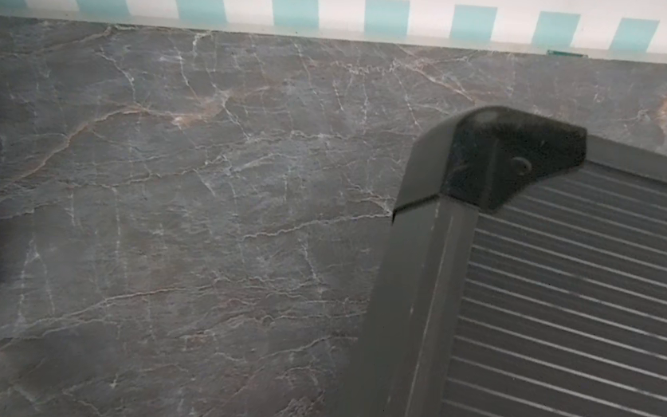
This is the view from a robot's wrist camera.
| est. distance pixel (597, 247) to pixel (150, 251) (centimeters) | 18.7 |
| pixel (304, 66) range from camera (centimeters) | 32.8 |
| pixel (382, 54) observed depth (centimeters) | 33.8 |
